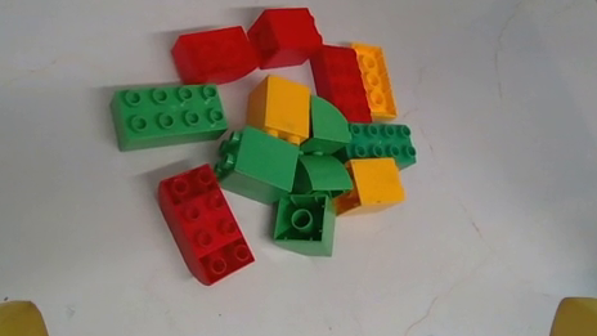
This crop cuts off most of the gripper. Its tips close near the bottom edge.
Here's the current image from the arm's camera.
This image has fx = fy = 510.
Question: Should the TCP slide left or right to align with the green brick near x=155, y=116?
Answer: Left

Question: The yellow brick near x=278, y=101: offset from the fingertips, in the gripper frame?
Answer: Left 0.4 inches; down 1.8 inches; forward 9.2 inches

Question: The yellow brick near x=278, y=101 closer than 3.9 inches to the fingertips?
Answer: No

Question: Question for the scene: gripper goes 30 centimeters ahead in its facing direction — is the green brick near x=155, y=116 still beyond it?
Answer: No

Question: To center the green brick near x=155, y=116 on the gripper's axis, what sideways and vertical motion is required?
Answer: Left 3.1 inches; down 1.7 inches

